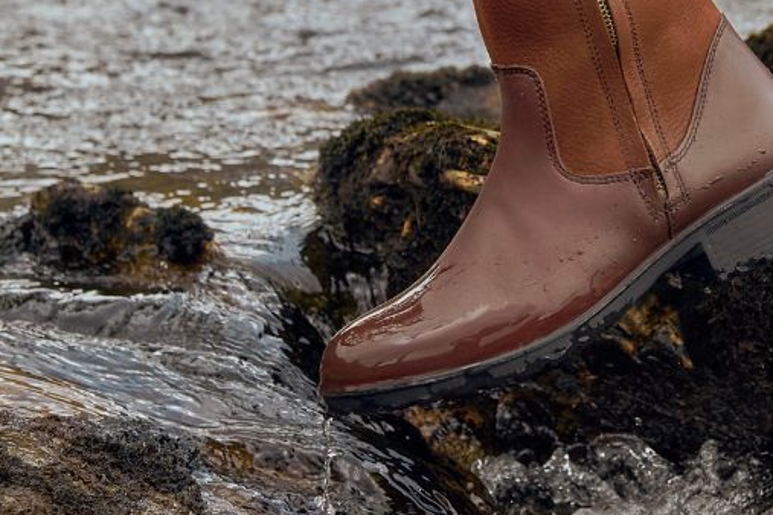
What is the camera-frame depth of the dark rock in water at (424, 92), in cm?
295.5
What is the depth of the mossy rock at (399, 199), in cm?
208.8
